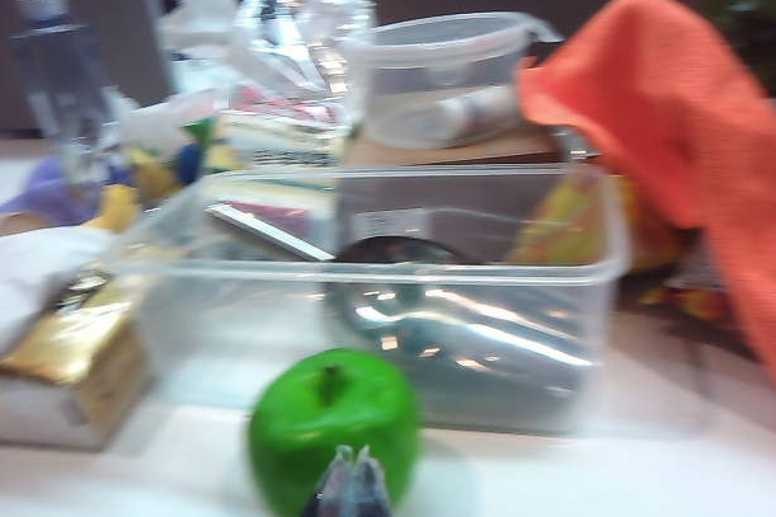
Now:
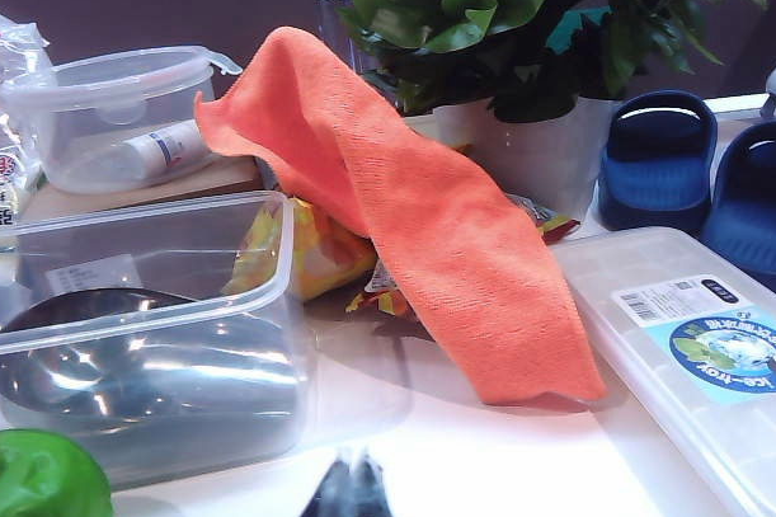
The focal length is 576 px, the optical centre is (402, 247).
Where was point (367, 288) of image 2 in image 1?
[673, 283]
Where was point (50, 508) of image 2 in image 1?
[390, 430]
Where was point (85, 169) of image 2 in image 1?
[398, 124]
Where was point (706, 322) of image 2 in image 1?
out of view
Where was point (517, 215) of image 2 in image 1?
out of view
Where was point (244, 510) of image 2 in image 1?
[532, 480]
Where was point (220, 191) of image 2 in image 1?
[519, 159]
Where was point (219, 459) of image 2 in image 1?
[506, 422]
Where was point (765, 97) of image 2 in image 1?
out of view
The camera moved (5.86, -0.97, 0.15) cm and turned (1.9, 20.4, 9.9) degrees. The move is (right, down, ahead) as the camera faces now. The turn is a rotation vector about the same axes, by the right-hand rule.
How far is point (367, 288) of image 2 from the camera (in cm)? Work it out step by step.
Match in image 1: (673, 283)
Lens distortion: small
With the camera's turn undone = (673, 283) rotated by (-1.9, -20.4, -9.9) degrees = (455, 272)
Parallax in x = 455 - 367 = 88 px
Pixels from centre = 455 - 402 = 53 px
Depth = (focal length × move right - pixels from centre × move ahead) / parallax = (576 × 5.86 - 53 × 0.15) / 88 = (3375.36 - 7.95) / 88 = 3367.41 / 88 = 38.3 cm
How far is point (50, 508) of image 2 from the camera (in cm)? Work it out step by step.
Match in image 1: (390, 430)
Lens distortion: small
With the camera's turn undone = (390, 430) rotated by (-1.9, -20.4, -9.9) degrees = (211, 482)
Parallax in x = 211 - 50 = 161 px
Pixels from centre = 211 - 402 = -191 px
Depth = (focal length × move right - pixels from centre × move ahead) / parallax = (576 × 5.86 - (-191) × 0.15) / 161 = (3375.36 - (-28.65)) / 161 = 3404.01 / 161 = 21.1 cm
